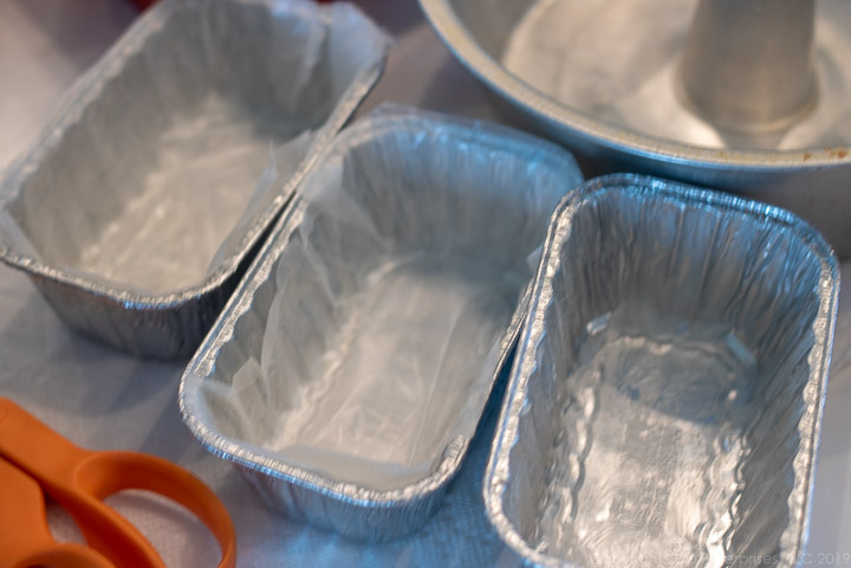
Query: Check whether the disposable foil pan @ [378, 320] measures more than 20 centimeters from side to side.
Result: No
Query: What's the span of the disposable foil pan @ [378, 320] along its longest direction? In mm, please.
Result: 153 millimeters
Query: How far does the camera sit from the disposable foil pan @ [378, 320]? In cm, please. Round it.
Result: 43 centimeters
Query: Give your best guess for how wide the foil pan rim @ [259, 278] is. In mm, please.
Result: 83 millimeters
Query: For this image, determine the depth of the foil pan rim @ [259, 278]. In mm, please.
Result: 388 millimeters
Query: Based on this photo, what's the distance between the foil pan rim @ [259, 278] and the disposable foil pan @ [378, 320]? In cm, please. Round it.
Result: 6 centimeters
